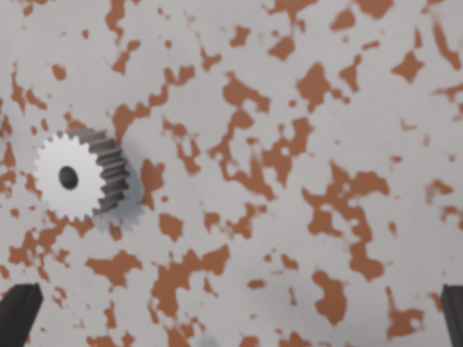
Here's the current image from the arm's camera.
teleop check: sideways distance from claw to the gear? Roughly is fine.
=> The TCP must translate sideways to align with the gear, by 0.04 metres left.
Am I closer to the spot at x=364, y=225 or to the spot at x=377, y=50?
=> Weighing the spot at x=364, y=225 against the spot at x=377, y=50, the one closer to the hand is the spot at x=364, y=225.
how far forward along the tool axis is the gear relative to the finger tips
Roughly is fine.
=> Projected onto the approach axis, the distance from the fingertips to the gear comes to 0.04 metres.
